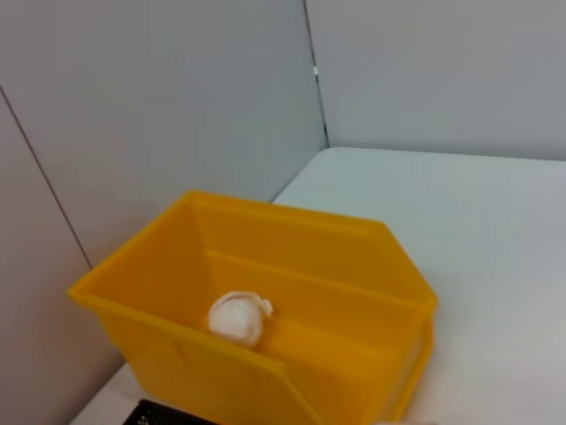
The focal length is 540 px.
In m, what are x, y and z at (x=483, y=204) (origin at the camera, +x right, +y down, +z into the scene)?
(0.218, -0.011, 0.573)

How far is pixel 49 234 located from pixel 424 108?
0.461 meters

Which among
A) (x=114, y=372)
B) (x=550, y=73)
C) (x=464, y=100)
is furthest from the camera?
(x=464, y=100)

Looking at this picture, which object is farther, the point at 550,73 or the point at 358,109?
the point at 358,109

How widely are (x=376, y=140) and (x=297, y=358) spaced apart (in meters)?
0.374

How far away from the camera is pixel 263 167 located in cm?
64.2

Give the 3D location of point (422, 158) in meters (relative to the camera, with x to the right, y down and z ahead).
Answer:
(0.181, -0.070, 0.674)

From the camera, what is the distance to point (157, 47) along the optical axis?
480 mm

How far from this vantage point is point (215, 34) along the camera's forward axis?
53.9cm

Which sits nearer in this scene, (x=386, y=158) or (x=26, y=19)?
(x=26, y=19)

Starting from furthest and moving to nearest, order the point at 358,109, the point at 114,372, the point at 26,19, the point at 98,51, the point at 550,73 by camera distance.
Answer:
the point at 358,109 → the point at 550,73 → the point at 114,372 → the point at 98,51 → the point at 26,19

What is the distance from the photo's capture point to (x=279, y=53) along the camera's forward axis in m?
0.636

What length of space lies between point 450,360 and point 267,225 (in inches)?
6.90

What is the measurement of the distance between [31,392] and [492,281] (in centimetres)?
39.1

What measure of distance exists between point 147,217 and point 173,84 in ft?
0.412

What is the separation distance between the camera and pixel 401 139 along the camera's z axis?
27.83 inches

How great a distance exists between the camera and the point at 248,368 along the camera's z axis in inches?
12.06

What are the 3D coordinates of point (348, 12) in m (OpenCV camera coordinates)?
(0.085, -0.239, 0.643)

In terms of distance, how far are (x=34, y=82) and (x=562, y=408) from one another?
0.430 meters

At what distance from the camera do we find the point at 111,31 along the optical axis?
0.438 m

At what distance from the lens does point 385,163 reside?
0.685m

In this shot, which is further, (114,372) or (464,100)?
(464,100)

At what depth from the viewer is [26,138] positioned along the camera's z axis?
391 millimetres
